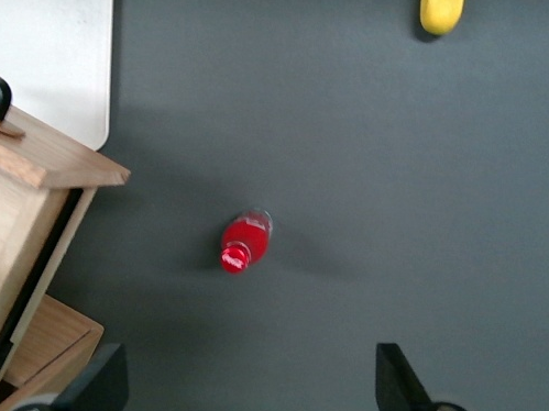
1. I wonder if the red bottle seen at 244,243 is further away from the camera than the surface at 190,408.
No.
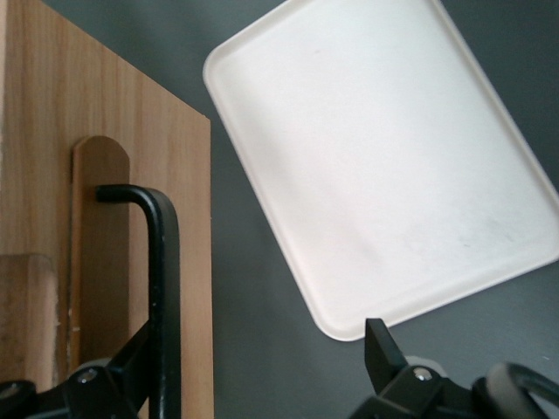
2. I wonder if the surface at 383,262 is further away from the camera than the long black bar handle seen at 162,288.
Yes.
